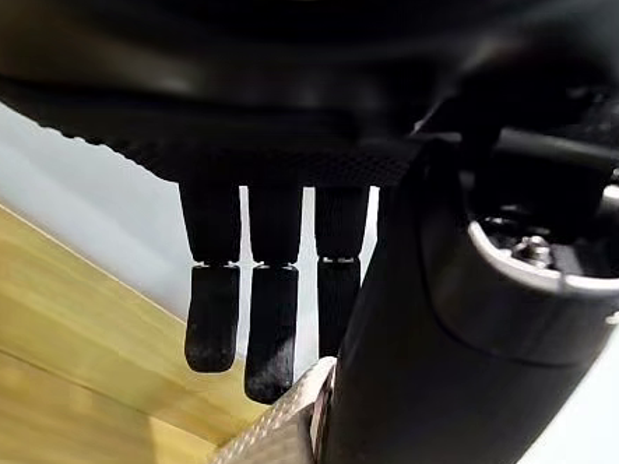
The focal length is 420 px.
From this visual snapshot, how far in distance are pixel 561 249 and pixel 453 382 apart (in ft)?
0.072

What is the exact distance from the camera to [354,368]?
0.066m

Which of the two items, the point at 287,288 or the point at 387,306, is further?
the point at 287,288

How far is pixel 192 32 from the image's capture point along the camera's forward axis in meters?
0.050

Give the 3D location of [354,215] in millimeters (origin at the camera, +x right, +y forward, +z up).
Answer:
(15, 141, 5)

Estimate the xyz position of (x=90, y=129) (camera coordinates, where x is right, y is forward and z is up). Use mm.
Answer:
(-32, 64, 15)

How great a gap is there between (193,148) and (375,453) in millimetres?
61

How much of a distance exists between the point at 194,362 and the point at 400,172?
0.095 m

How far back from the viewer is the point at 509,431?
5.9 cm

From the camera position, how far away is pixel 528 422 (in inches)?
2.30

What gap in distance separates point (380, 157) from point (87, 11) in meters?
0.046

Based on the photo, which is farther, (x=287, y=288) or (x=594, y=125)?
(x=287, y=288)

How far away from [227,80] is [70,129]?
0.027 meters

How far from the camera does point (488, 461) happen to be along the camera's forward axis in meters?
0.063

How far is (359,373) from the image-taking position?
0.213ft

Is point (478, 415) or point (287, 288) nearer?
point (478, 415)

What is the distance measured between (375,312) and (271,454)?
0.041 meters

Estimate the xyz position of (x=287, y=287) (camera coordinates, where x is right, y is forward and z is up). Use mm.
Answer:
(-8, 156, -21)

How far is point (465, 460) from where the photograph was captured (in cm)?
6.3

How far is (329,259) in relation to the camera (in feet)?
0.503

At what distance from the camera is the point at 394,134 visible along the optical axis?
0.197 feet
